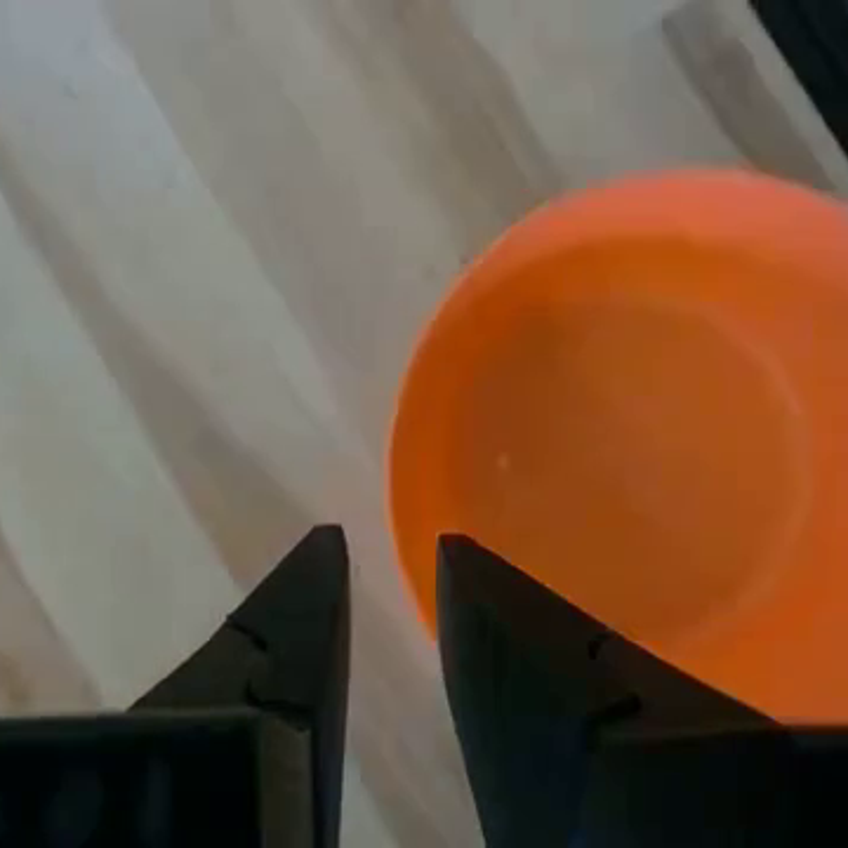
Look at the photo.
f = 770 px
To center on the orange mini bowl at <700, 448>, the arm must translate right.
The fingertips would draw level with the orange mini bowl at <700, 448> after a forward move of 6.6 centimetres.
